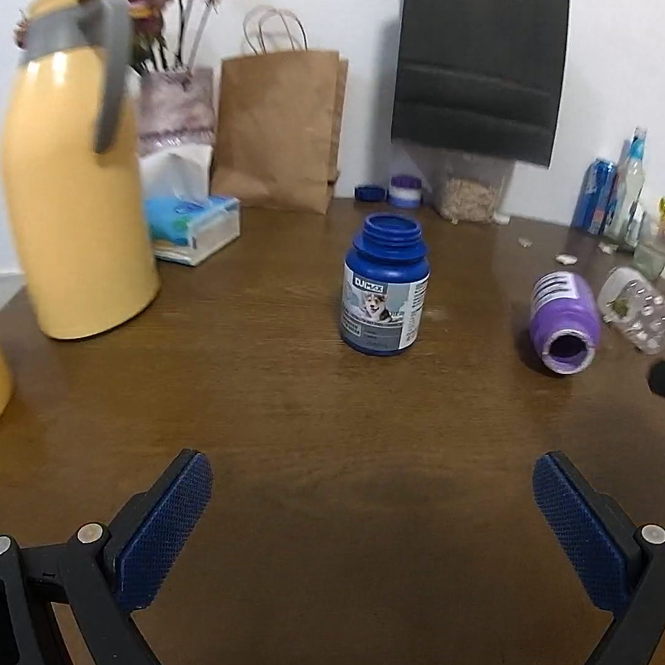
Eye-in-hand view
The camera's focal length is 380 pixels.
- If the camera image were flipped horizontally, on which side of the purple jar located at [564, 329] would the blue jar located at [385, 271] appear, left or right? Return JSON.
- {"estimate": "right"}
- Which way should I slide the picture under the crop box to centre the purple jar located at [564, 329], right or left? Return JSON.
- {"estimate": "left"}
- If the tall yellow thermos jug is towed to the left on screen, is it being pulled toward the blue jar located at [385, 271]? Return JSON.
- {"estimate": "no"}
